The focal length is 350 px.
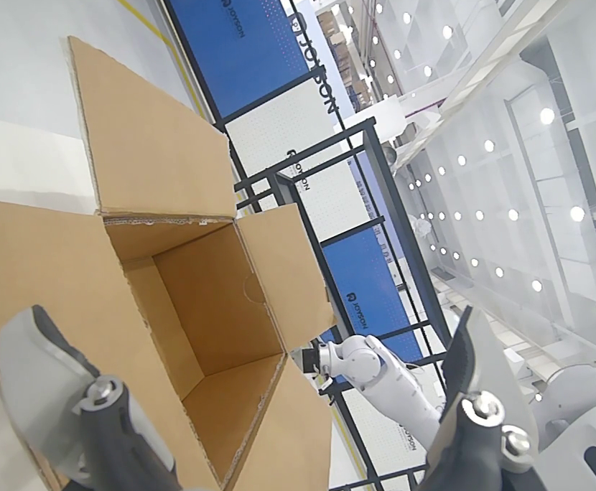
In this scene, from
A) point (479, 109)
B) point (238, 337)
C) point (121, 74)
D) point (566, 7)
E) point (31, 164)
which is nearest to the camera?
point (121, 74)

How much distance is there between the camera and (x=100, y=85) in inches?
9.95

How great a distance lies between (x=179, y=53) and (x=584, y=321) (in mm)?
6364

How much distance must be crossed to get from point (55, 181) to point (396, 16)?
22.423 ft

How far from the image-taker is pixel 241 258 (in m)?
0.536

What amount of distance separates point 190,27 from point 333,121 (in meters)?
1.488

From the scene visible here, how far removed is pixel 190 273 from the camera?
0.550 metres

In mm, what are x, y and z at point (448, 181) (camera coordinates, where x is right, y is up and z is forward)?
(2875, 1222, 6758)

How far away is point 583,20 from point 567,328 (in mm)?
4238

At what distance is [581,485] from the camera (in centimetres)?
36.6

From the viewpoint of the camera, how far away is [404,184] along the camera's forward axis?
281.51 inches

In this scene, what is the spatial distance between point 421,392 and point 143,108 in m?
0.700

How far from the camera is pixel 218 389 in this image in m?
0.469

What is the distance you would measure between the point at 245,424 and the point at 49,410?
0.302m

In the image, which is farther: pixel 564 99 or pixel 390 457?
pixel 564 99

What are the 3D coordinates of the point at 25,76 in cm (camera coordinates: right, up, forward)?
(-106.2, 66.4, 136.6)

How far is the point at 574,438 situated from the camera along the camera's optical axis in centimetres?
43.1

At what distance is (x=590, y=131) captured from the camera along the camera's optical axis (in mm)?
4295

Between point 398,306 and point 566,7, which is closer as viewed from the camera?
point 398,306

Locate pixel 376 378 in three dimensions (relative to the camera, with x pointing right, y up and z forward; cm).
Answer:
(17.1, -28.6, 71.2)

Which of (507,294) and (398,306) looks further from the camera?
(507,294)

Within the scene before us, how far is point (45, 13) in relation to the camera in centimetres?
166.3

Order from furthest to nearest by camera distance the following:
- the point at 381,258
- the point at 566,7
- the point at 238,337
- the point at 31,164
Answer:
1. the point at 566,7
2. the point at 381,258
3. the point at 238,337
4. the point at 31,164
